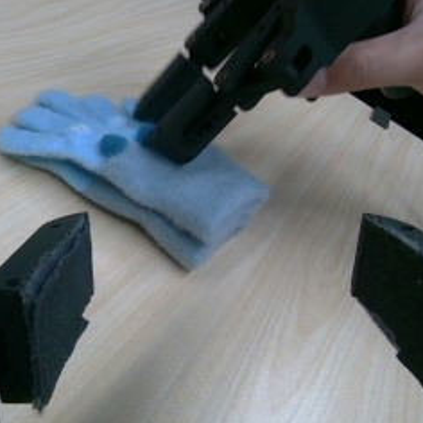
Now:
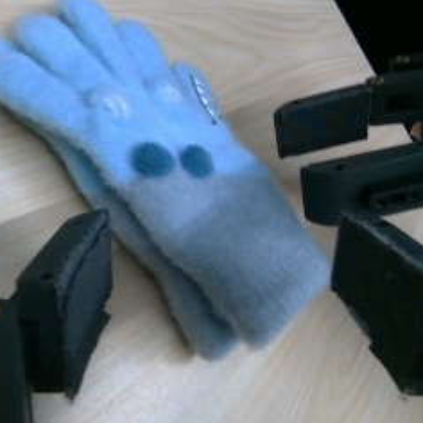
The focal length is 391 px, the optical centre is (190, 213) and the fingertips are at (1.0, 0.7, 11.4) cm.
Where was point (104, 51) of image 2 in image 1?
[69, 110]
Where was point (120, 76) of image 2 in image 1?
[84, 120]
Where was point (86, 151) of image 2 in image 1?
[70, 157]
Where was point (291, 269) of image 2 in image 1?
[225, 189]
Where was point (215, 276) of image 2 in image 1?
[170, 203]
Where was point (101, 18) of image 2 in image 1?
[67, 98]
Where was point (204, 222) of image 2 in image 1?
[159, 175]
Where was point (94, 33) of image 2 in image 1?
[62, 105]
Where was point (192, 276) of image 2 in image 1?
[156, 209]
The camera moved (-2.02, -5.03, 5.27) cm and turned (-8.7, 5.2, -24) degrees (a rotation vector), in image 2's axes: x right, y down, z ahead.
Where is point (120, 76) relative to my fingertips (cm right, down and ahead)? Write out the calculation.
Same point in image 1: (84, 120)
Lens distortion: small
With the camera's turn undone = (84, 120) rotated by (8.7, -5.2, 24) degrees = (103, 6)
Parallax in y = 6 - 76 = -70 px
Pixels from centre = 6 - 213 = -207 px
Depth = (focal length * move down - pixels from centre * move ahead) / parallax = (391 * (-5.03) - (-207) * 5.27) / (-70) = (-1966.73 - (-1090.89)) / (-70) = -875.84 / (-70) = 12.5 cm
Right of the camera = (x - centre x) * depth / focal length = (120 - 190) * 12.5 / 391 = -2.2 cm
Down from the camera = (y - centre y) * depth / focal length = (76 - 213) * 12.5 / 391 = -4.4 cm
Offset = (right, down, depth) - fingertips = (-2.2, -4.4, 12.5) - (1.0, 0.7, 11.4) = (-3.2, -5.1, 1.1) cm
Between the fingers? no
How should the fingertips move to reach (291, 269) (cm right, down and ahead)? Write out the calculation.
Same point in image 1: (225, 189)
Lens distortion: small
With the camera's turn undone = (225, 189) rotated by (8.7, -5.2, 24) degrees = (210, 140)
Parallax in y = 140 - 269 = -129 px
Pixels from centre = 140 - 213 = -73 px
Depth = (focal length * move down - pixels from centre * move ahead) / parallax = (391 * (-5.03) - (-73) * 5.27) / (-129) = (-1966.73 - (-384.71)) / (-129) = -1582.02 / (-129) = 12.3 cm
Right of the camera = (x - centre x) * depth / focal length = (291 - 190) * 12.3 / 391 = 3.2 cm
Down from the camera = (y - centre y) * depth / focal length = (269 - 213) * 12.3 / 391 = 1.8 cm
Offset = (right, down, depth) - fingertips = (3.2, 1.8, 12.3) - (1.0, 0.7, 11.4) = (2.2, 1.1, 0.9) cm
Between the fingers? maybe
